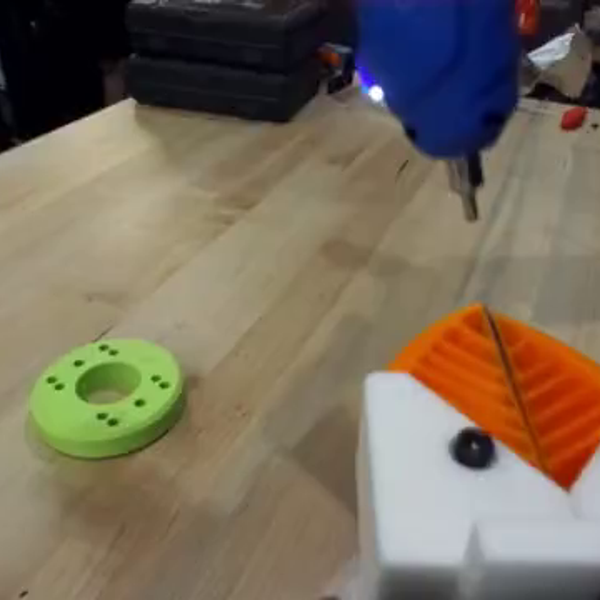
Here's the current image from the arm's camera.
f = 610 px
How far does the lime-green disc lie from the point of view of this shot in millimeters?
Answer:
386 millimeters
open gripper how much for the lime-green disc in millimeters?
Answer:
87 millimeters
